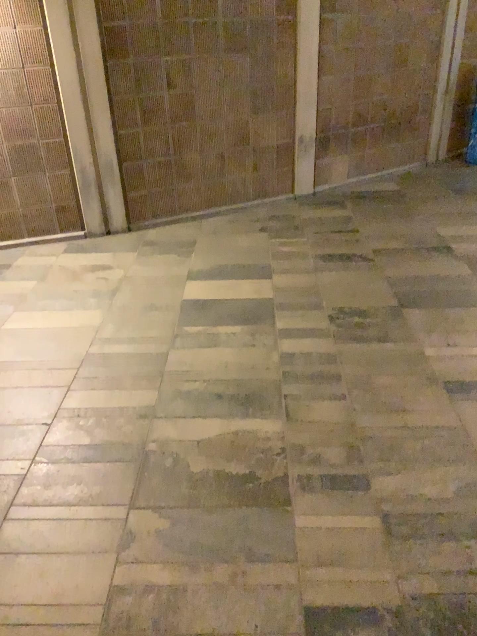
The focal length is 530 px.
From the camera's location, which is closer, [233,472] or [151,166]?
[233,472]

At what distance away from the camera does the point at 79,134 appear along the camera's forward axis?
4098 mm

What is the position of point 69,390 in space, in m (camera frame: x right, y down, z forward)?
(-0.83, 0.39, 2.60)

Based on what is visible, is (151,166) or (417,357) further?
(151,166)

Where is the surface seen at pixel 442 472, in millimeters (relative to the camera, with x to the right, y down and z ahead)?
(790, 621, 2031)

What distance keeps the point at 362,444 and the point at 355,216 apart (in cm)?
293

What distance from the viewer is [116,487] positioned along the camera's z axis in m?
2.03

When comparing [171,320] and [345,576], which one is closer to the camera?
[345,576]

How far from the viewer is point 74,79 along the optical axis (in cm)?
393

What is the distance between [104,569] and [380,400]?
4.52 feet

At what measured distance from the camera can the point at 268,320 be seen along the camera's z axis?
3125 millimetres

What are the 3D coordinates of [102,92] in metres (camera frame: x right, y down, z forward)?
(-1.04, -1.68, 4.03)

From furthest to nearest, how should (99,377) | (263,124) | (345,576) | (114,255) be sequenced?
(263,124), (114,255), (99,377), (345,576)

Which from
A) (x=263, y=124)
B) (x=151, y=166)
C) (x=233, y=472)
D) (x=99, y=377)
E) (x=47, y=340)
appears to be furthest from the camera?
(x=263, y=124)

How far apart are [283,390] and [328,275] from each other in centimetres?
132

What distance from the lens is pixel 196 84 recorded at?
435 centimetres

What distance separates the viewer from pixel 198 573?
66.7 inches

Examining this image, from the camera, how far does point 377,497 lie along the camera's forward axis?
76.5 inches

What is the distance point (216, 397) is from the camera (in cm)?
250

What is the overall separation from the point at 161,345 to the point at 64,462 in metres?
0.93

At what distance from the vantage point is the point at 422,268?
364cm

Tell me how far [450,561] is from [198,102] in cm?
387

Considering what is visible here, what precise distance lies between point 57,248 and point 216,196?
1521 millimetres
